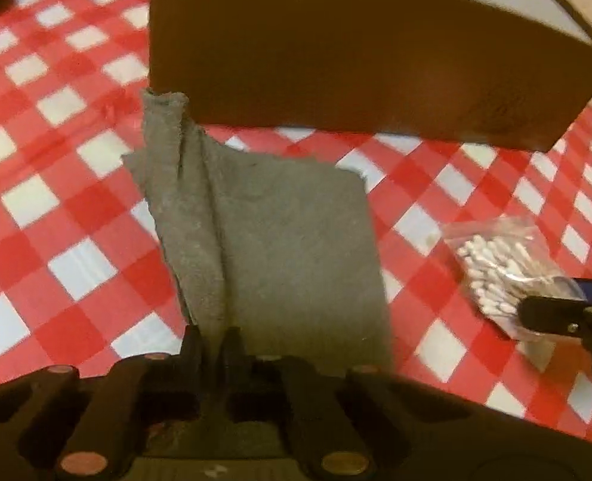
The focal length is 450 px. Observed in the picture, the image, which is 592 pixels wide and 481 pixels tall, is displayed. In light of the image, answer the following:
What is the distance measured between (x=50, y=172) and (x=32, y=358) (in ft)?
0.367

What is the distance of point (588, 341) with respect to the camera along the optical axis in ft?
0.563

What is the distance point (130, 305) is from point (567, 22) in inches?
15.95

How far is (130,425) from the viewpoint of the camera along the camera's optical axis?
0.225ft

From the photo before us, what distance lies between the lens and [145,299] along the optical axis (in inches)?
8.16

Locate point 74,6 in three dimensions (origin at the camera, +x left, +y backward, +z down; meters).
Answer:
(0.183, -0.311, -0.205)

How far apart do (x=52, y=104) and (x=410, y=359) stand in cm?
26.8

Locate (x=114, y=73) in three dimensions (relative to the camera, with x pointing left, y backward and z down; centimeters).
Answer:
(12.3, -27.7, -11.8)

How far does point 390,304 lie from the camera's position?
0.777 feet

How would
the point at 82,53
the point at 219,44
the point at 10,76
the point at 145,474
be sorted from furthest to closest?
the point at 82,53 > the point at 10,76 > the point at 219,44 > the point at 145,474

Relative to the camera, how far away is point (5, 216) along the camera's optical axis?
0.206 meters

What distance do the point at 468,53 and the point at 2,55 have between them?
334mm

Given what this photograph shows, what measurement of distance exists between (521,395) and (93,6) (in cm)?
42.9

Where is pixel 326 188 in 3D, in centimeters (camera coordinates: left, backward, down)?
(-1.7, -24.8, -2.9)

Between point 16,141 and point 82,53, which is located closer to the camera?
point 16,141

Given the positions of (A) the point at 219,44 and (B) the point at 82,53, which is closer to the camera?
(A) the point at 219,44

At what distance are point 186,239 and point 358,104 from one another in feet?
0.514

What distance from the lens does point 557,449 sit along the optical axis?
0.203ft

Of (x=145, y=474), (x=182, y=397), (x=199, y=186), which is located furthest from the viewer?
(x=199, y=186)

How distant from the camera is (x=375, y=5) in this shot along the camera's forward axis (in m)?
0.210

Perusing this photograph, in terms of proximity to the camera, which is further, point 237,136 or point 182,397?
point 237,136

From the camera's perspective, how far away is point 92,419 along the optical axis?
68 millimetres

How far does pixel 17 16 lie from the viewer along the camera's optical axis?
29.2 cm
